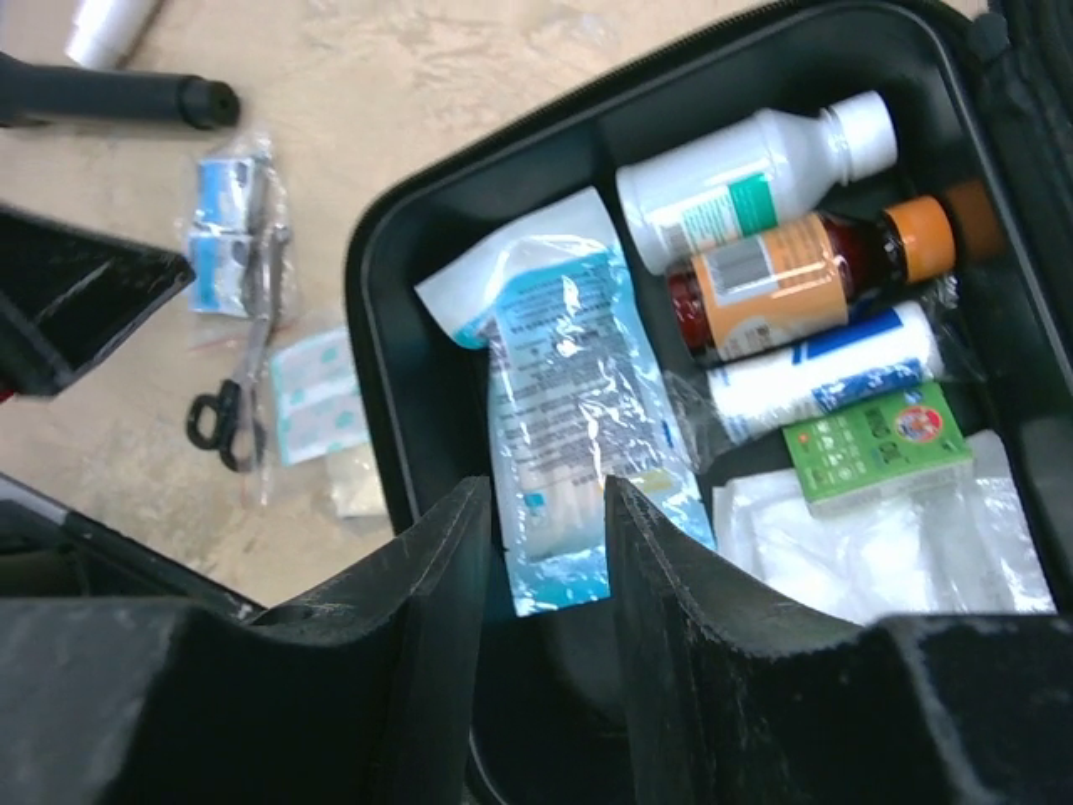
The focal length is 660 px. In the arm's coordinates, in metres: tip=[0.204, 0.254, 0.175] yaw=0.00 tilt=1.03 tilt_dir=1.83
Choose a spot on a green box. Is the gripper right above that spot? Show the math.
Green box: pixel (896, 443)
Going straight down, the gripper lands at: (680, 485)
Error right in the image ≈ 0.083 m
Error up in the image ≈ 0.016 m
Image right, in the arm's axes = (cos(yaw), sin(yaw)) = (cos(0.00), sin(0.00)) = (1.000, 0.000)
Image up, in the arm's axes = (-sin(yaw), cos(yaw)) = (0.000, 1.000)
Move = error right * image right + error up * image up = 0.083 * (1.000, 0.000) + 0.016 * (0.000, 1.000) = (0.083, 0.016) m
New position = tip + move = (0.204, 0.254) + (0.083, 0.016) = (0.287, 0.270) m
Length of the move = sqrt(0.083^2 + 0.016^2) = 0.085 m
Lined up (within 0.02 m)? 0.085 >= 0.02, so no
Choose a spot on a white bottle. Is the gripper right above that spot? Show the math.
White bottle: pixel (750, 176)
Going straight down, the gripper lands at: (680, 485)
Error right in the image ≈ 0.037 m
Error up in the image ≈ 0.114 m
Image right, in the arm's axes = (cos(yaw), sin(yaw)) = (cos(0.00), sin(0.00)) = (1.000, 0.000)
Image up, in the arm's axes = (-sin(yaw), cos(yaw)) = (0.000, 1.000)
Move = error right * image right + error up * image up = 0.037 * (1.000, 0.000) + 0.114 * (0.000, 1.000) = (0.037, 0.114) m
New position = tip + move = (0.204, 0.254) + (0.037, 0.114) = (0.241, 0.368) m
Length of the move = sqrt(0.037^2 + 0.114^2) = 0.120 m
Lined up (within 0.02 m)? 0.120 >= 0.02, so no
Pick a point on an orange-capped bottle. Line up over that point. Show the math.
Orange-capped bottle: pixel (761, 292)
Going straight down, the gripper lands at: (680, 485)
Error right in the image ≈ 0.040 m
Error up in the image ≈ 0.071 m
Image right, in the arm's axes = (cos(yaw), sin(yaw)) = (cos(0.00), sin(0.00)) = (1.000, 0.000)
Image up, in the arm's axes = (-sin(yaw), cos(yaw)) = (0.000, 1.000)
Move = error right * image right + error up * image up = 0.040 * (1.000, 0.000) + 0.071 * (0.000, 1.000) = (0.040, 0.071) m
New position = tip + move = (0.204, 0.254) + (0.040, 0.071) = (0.244, 0.325) m
Length of the move = sqrt(0.040^2 + 0.071^2) = 0.081 m
Lined up to begin with (within 0.02 m)? 0.081 >= 0.02, so no
